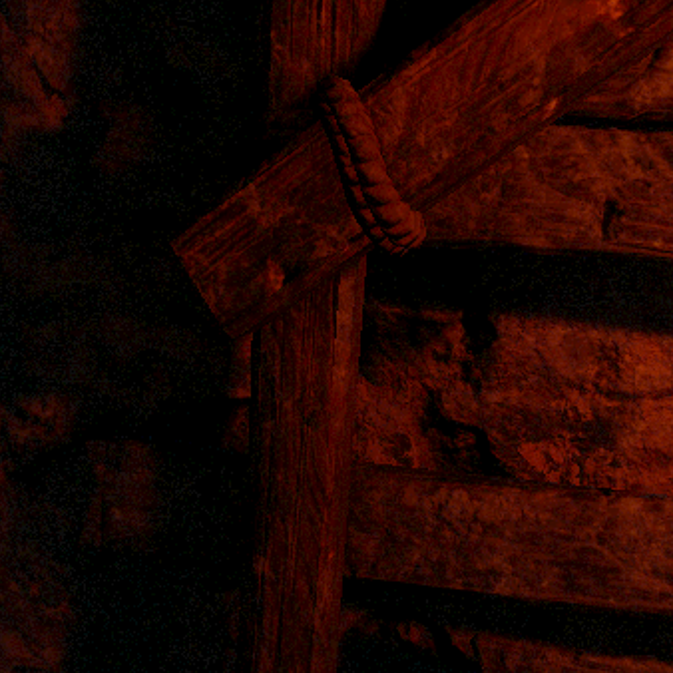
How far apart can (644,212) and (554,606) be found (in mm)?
789

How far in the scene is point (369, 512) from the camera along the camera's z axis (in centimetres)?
130

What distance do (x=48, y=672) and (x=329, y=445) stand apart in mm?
1096

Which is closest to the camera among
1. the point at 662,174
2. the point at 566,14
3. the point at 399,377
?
the point at 566,14

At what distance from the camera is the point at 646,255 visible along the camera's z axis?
3.87 feet

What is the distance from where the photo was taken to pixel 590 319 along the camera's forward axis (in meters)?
1.55

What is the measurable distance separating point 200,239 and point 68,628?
1192 mm

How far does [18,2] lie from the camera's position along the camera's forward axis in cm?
147

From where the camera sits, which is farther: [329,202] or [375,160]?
[329,202]

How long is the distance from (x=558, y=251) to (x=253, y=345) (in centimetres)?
61

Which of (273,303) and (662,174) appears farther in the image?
(662,174)

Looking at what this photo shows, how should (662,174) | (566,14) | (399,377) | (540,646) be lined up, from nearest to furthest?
(566,14) < (662,174) < (540,646) < (399,377)

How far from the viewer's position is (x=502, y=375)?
1605 millimetres

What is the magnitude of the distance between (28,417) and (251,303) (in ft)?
3.11

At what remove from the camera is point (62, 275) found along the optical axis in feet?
5.21

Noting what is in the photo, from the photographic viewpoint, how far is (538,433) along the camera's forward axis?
1630 mm

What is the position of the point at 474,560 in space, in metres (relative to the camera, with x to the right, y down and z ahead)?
(0.28, 0.43, 1.28)

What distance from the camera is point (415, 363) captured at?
5.29 feet

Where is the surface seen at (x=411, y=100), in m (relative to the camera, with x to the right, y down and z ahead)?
(0.11, -0.34, 0.87)

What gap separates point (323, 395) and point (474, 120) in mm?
508

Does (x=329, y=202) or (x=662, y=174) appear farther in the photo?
(x=662, y=174)

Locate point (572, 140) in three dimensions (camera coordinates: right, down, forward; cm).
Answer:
(45, -38, 116)

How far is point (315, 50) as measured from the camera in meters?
1.03
